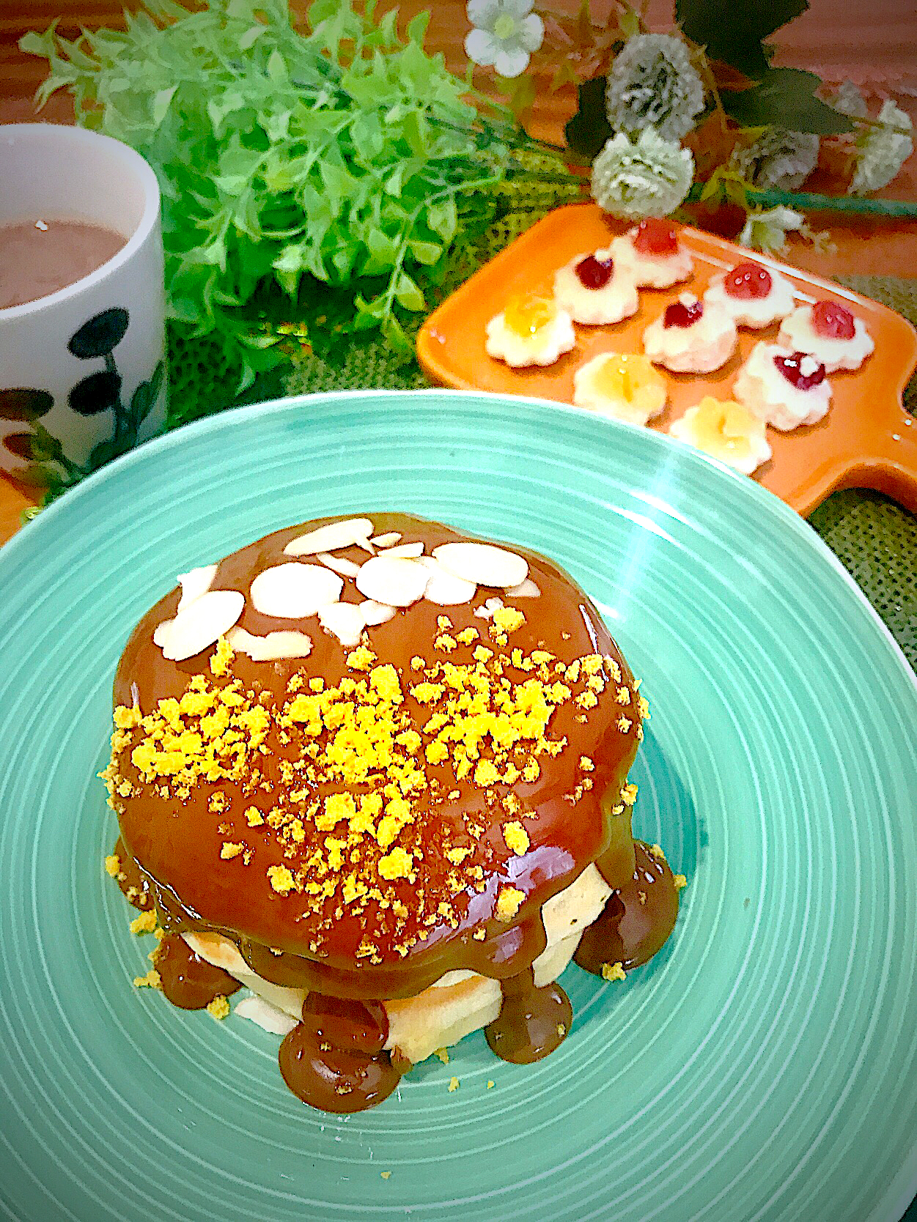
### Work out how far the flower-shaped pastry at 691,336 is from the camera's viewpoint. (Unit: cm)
Estimated at 47.8 centimeters.

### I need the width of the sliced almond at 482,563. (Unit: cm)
Close to 1.0 centimeters.

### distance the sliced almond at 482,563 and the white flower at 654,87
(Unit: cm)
Roughly 24.8 centimeters.

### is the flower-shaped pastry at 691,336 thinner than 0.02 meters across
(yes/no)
no

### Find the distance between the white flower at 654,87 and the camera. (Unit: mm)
The depth is 512 millimeters.

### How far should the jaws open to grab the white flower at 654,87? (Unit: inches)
The white flower at 654,87: about 1.5 inches.

